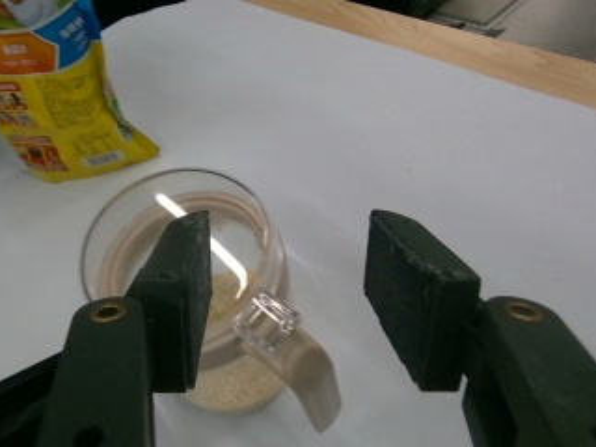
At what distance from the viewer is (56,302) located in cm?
26.6

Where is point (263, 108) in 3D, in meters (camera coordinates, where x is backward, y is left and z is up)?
(-0.369, 0.032, 0.105)

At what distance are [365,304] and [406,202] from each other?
8.3 cm

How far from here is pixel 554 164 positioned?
29.4cm

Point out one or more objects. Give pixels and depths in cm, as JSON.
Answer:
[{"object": "bag", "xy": [41, 75], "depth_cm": 25.8}, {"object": "mug", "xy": [135, 233], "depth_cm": 17.4}]

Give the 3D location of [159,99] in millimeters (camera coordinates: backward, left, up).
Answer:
(-398, 141, 126)

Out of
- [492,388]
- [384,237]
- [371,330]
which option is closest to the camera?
[492,388]

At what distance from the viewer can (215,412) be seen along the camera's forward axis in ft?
0.704

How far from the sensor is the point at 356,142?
32.8 centimetres

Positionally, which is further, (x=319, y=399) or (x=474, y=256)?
(x=474, y=256)

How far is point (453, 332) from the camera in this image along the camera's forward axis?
0.255 feet

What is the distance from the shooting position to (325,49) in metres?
0.417

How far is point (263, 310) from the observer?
146mm

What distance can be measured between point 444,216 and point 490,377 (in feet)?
0.711

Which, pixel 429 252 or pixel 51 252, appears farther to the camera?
pixel 51 252

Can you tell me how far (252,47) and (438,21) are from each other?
1.494m

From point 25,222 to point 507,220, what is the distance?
36.2 centimetres

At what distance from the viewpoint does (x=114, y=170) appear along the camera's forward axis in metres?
0.336
